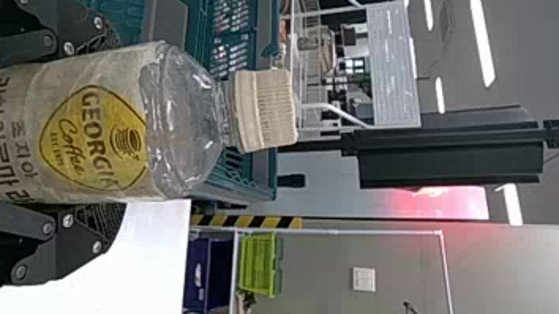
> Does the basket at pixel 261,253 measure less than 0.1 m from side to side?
no
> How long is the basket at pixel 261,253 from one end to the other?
0.31 m
